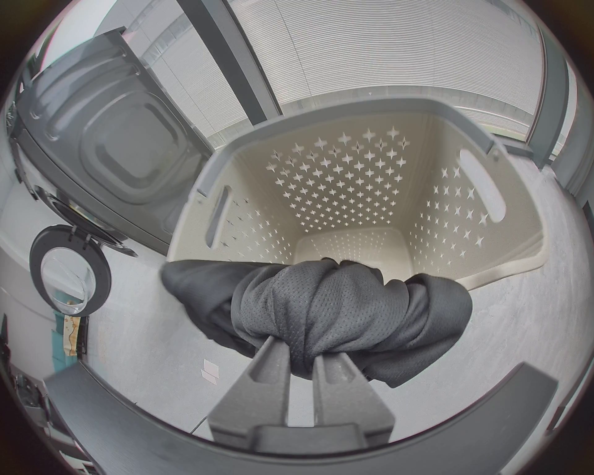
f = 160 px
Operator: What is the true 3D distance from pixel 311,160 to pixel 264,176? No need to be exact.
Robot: ~9 centimeters.
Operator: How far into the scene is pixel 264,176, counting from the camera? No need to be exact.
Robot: ~30 centimeters.
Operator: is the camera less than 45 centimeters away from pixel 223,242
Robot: Yes.
